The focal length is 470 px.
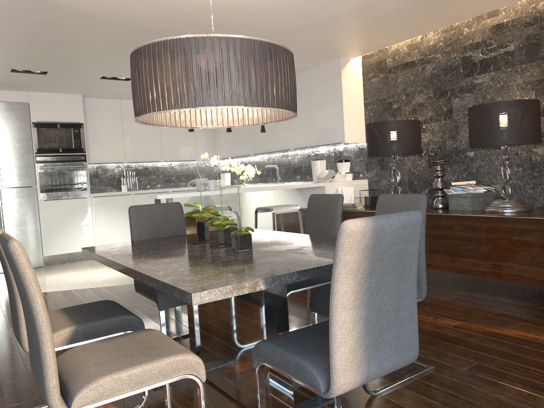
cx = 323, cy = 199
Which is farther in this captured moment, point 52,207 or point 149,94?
point 52,207

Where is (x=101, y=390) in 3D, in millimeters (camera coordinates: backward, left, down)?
(-1511, 719, 619)

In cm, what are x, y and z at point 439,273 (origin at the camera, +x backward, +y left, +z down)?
(-438, -108, 70)

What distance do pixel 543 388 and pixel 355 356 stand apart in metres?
1.33

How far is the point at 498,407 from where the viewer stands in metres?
2.13

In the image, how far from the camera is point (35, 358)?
1510mm

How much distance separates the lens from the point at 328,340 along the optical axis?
1.73m

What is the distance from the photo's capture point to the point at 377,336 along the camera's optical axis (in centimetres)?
153

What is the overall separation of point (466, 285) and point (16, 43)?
4.74 m

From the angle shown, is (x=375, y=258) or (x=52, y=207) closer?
(x=375, y=258)

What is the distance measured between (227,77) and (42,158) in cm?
595

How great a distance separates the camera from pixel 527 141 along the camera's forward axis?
3.84 metres

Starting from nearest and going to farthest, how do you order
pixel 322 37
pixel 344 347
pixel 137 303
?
pixel 344 347 → pixel 137 303 → pixel 322 37

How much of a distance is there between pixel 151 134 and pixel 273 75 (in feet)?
21.0

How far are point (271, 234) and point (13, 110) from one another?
560cm

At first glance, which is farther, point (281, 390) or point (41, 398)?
point (41, 398)

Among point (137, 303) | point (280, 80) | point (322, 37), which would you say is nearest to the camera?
point (280, 80)

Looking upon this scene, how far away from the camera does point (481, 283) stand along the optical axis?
4.03 metres

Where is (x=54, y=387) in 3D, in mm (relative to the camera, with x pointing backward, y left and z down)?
(-1439, 827, 578)

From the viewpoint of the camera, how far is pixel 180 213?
334 cm

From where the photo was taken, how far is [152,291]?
2.80 m

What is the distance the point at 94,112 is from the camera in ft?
24.1

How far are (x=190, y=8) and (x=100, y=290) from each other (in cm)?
308
